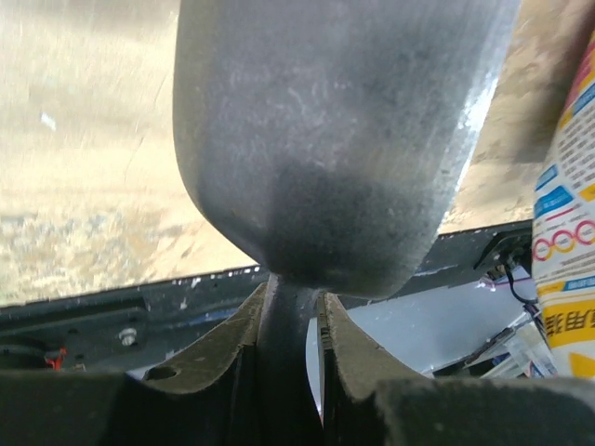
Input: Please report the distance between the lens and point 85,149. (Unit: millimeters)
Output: 204 millimeters, roughly.
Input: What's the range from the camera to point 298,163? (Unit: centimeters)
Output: 7.4 centimeters from the camera.
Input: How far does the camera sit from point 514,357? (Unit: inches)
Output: About 39.7 inches.
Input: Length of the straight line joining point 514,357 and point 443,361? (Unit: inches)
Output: Estimated: 8.2 inches.
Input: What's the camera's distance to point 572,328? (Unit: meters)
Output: Roughly 0.270 meters from the viewpoint.
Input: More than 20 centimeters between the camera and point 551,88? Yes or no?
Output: yes
